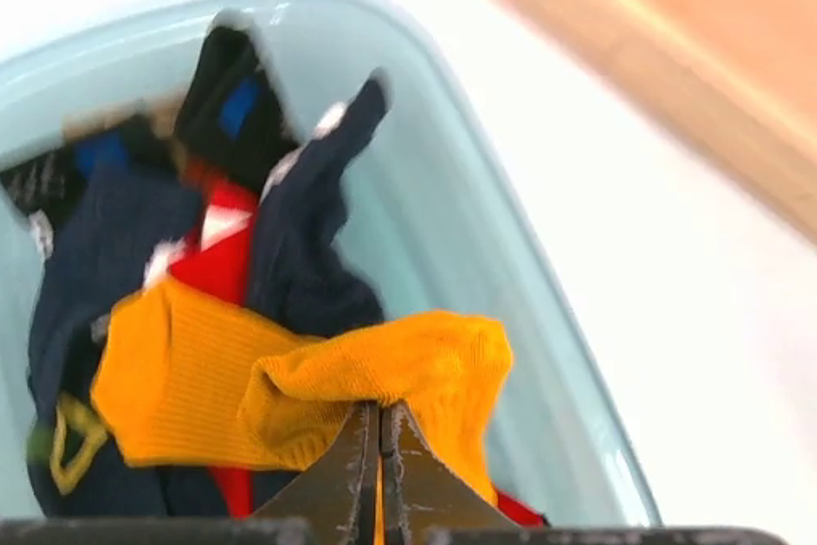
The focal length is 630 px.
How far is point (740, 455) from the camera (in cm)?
33.8
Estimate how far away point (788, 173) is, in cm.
35.3
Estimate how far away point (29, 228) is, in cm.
31.5
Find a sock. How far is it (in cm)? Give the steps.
Position in the image: (302, 284)
Opposite edges: (314, 334), (317, 126)
Apparent size = sqrt((317 - 314)^2 + (334 - 126)^2) = 208 px
Actual size: about 9.5 cm
Depth = focal length * actual size / apparent size = 630 * 9.5 / 208 = 28.8 cm
